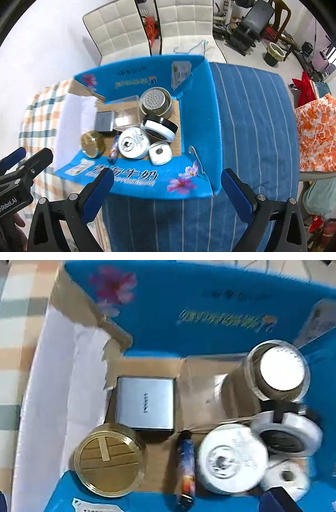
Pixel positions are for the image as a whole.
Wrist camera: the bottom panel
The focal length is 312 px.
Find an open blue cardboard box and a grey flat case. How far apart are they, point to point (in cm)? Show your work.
Open blue cardboard box: pixel (230, 318), depth ~ 29.8 cm
Grey flat case: pixel (144, 401), depth ~ 29.7 cm
Offset in the image plane ~ 12.2 cm
Depth offset = 29.8 - 29.7 = 0.1 cm
Distance = sqrt(offset in the image plane**2 + depth offset**2) = sqrt(12.2**2 + 0.1**2) = 12.2 cm
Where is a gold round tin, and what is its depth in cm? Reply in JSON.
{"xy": [110, 463], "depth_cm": 27.0}
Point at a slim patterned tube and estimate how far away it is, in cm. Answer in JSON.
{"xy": [187, 469], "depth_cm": 27.2}
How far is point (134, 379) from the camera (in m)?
0.304
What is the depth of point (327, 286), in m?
0.246
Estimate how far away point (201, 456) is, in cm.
27.9
